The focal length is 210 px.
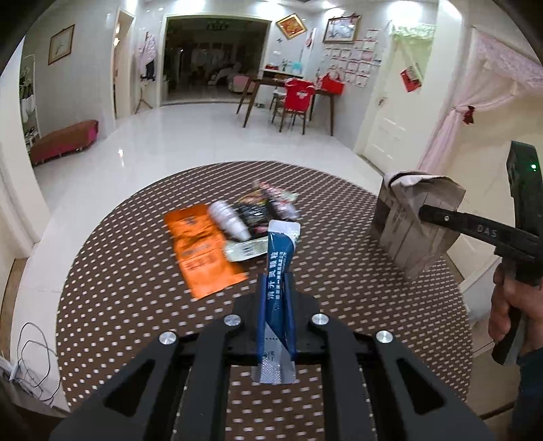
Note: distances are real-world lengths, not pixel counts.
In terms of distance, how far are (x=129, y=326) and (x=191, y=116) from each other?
11.545 feet

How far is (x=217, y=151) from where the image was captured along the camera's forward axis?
198.5cm

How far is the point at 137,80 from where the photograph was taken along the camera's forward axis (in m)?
2.543

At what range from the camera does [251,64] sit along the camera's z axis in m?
3.779

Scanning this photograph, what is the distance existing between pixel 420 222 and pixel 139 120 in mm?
3819

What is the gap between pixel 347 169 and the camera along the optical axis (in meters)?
2.255

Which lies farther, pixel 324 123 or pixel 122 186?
pixel 324 123

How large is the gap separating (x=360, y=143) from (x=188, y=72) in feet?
14.047

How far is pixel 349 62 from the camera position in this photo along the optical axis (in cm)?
230.7

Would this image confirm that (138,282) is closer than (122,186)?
Yes

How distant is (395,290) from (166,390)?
0.271m

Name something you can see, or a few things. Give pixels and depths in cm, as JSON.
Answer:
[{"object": "glossy white floor", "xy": [203, 142], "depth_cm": 210.8}, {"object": "white bottle", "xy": [227, 221], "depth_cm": 24.1}, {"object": "red-covered chair", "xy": [298, 98], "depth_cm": 241.1}, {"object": "pale green packet", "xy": [244, 251], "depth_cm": 22.9}, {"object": "blue sachet", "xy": [279, 251], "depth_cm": 13.3}, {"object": "orange packet", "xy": [200, 251], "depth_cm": 21.9}]

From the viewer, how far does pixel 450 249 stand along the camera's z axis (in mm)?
1436

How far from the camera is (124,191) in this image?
1322mm

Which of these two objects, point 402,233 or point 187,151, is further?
point 187,151

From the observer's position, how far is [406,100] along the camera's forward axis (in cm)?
176.4

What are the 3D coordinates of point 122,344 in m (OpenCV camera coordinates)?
(-0.139, 0.107, 0.132)

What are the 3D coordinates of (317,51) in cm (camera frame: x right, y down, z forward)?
(84.8, -344.5, 291.3)
